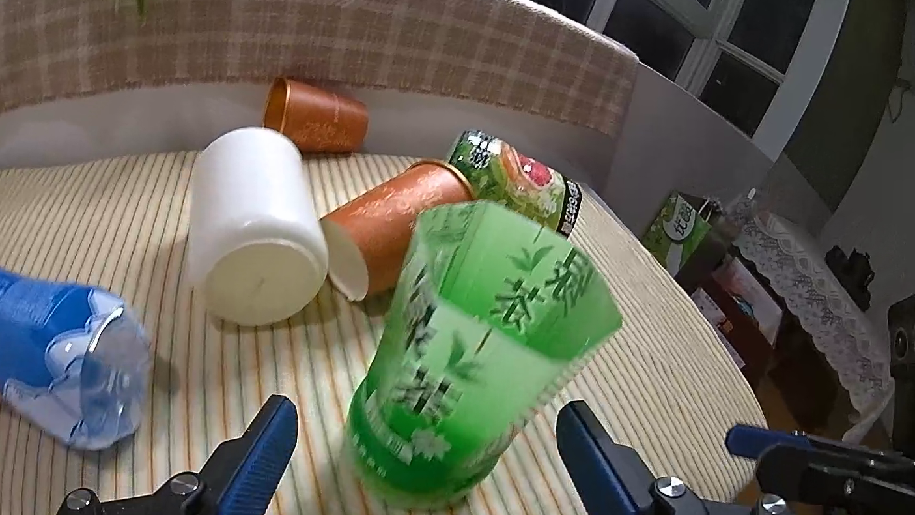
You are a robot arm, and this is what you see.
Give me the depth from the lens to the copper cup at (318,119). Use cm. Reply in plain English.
The distance between the lens and the copper cup at (318,119) is 31.1cm.

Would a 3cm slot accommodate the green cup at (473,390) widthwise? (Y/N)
N

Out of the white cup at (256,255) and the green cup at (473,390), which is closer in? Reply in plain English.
Of the white cup at (256,255) and the green cup at (473,390), the camera is closer to the green cup.

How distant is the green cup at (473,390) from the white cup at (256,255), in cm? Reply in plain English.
The white cup at (256,255) and the green cup at (473,390) are 11.8cm apart.

